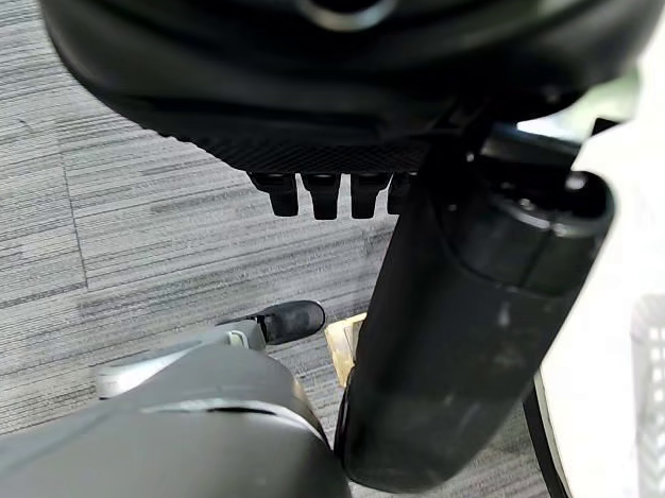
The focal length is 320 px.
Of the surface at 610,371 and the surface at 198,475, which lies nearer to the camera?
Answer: the surface at 198,475
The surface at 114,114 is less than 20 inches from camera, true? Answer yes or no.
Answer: no
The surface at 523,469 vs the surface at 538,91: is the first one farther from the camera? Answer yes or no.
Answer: yes
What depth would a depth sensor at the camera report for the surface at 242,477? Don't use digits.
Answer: three inches
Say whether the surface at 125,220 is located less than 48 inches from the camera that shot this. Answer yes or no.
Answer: yes
